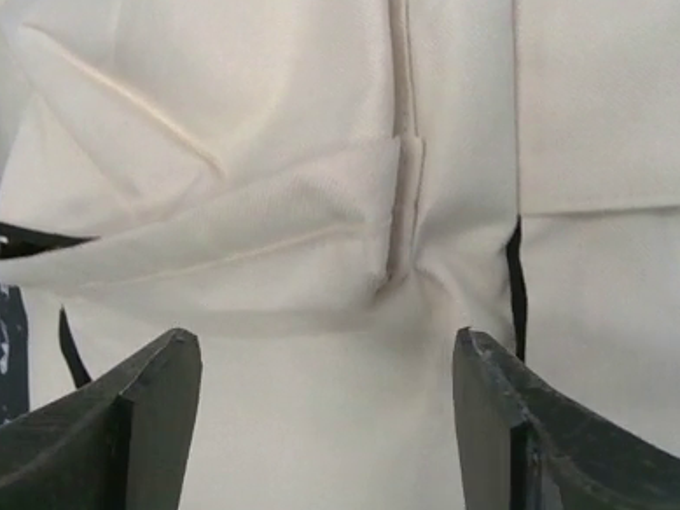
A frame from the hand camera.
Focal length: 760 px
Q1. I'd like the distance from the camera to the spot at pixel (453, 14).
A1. Roughly 7.6 inches

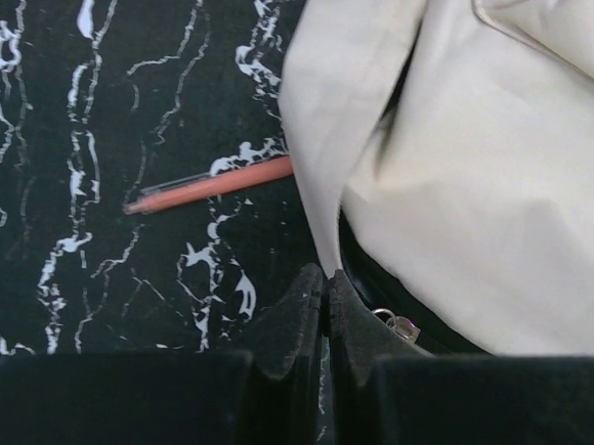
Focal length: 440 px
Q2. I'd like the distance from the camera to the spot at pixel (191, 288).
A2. Roughly 11.2 inches

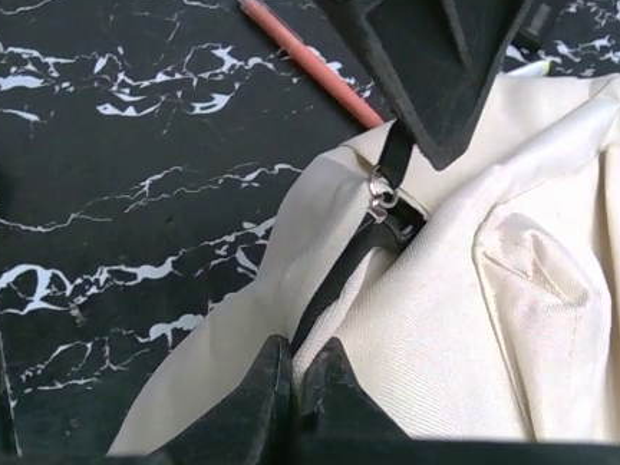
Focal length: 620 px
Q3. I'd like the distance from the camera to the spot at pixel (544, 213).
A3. Roughly 11.1 inches

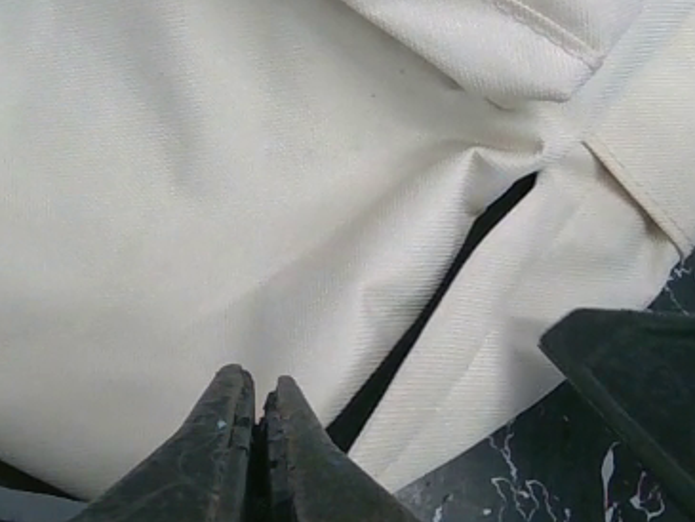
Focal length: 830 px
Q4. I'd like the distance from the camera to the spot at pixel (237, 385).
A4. Roughly 5.3 inches

